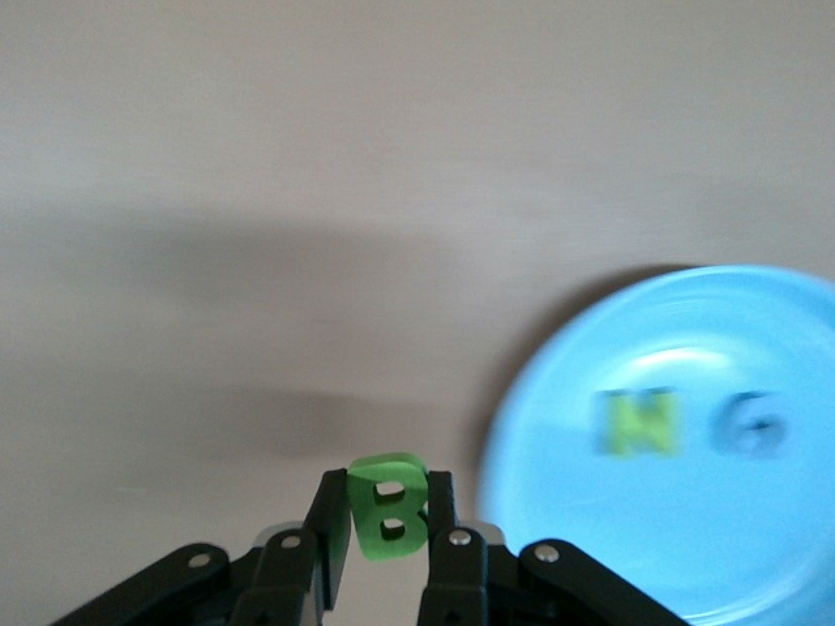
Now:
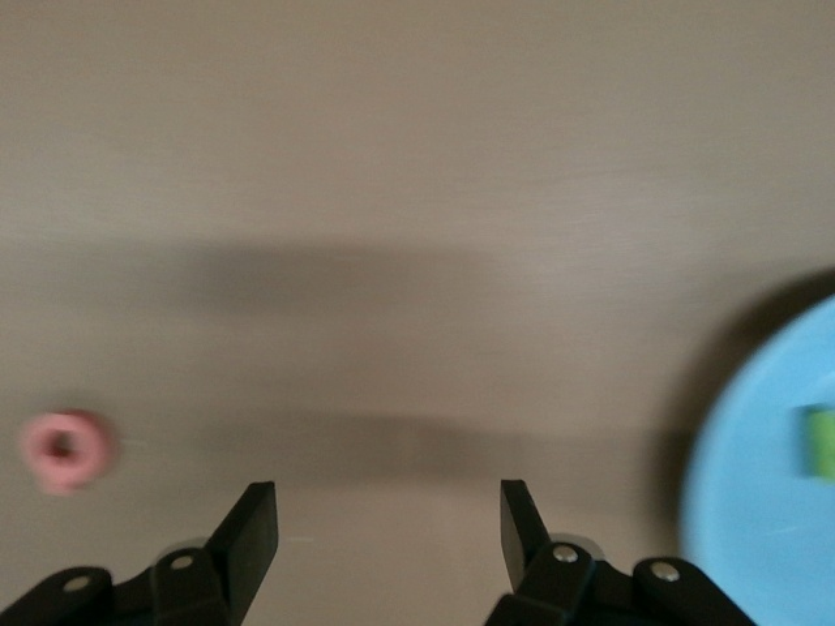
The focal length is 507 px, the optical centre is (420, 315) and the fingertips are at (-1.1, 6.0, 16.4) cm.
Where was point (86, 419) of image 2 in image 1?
out of view
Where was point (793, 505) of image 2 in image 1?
[590, 480]
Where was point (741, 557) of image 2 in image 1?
[540, 527]
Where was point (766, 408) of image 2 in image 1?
[571, 392]
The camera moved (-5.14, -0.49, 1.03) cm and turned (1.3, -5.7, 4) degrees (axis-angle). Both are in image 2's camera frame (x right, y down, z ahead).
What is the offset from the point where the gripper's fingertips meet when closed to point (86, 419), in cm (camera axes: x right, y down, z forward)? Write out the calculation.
In image 1: out of view, so can't triangulate
Depth by eye: about 22.8 cm
Right of the camera: about -15.2 cm
Down from the camera: about 4.8 cm
From the fingertips = (right, down, depth) - fingertips = (-15.2, 4.8, 22.8) - (-1.1, 6.0, 16.4) = (-14.1, -1.2, 6.4) cm
Between the fingers? no
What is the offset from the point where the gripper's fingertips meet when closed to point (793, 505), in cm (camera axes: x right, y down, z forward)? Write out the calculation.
In image 1: (590, 480)
Lens distortion: small
Corrected for the turn = (590, 480) rotated by (-1.3, 5.7, -4) degrees = (662, 485)
Disparity in x = 662 - 793 = -131 px
Pixels from centre = 662 - 420 = 242 px
Depth = (focal length * move right - pixels from centre * move ahead) / disparity = (507 * (-5.14) - 242 * 1.03) / (-131) = (-2605.98 - 249.26) / (-131) = -2855.24 / (-131) = 21.8 cm
Right of the camera: about 16.3 cm
Down from the camera: about 8.3 cm
From the fingertips = (right, down, depth) - fingertips = (16.3, 8.3, 21.8) - (-1.1, 6.0, 16.4) = (17.4, 2.3, 5.4) cm
Between the fingers? no
